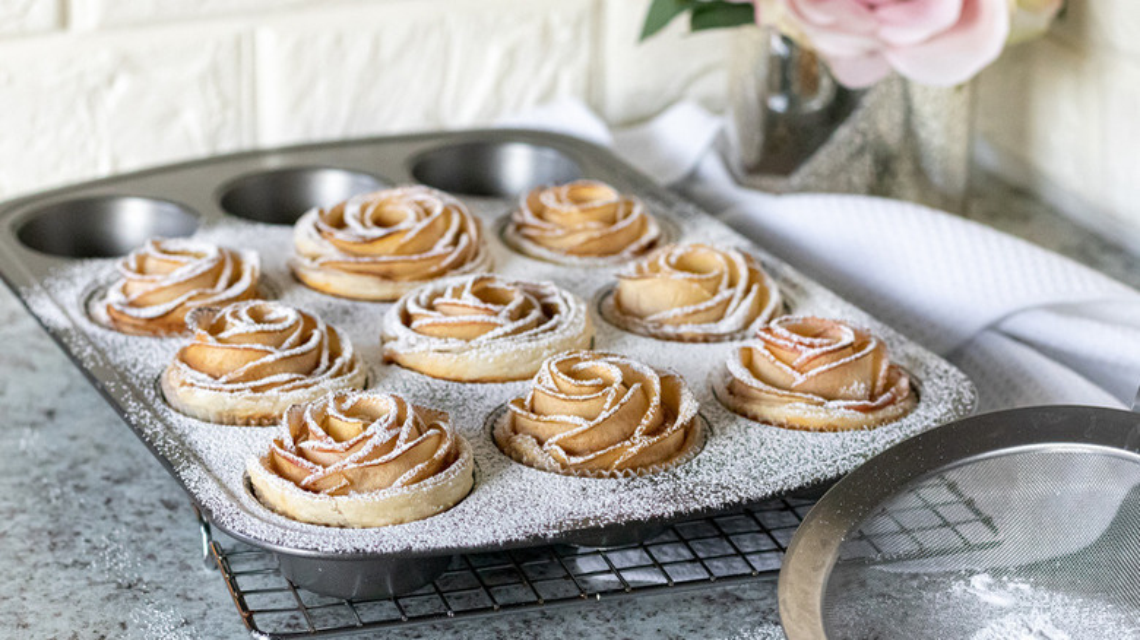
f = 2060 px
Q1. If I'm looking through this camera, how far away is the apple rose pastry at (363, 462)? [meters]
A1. 0.657 m.

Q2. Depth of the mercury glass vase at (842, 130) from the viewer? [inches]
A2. 37.8 in.

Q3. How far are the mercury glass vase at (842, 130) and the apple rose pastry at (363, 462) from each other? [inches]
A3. 15.1 in.

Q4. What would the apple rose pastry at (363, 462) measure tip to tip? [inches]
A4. 2.9 in.

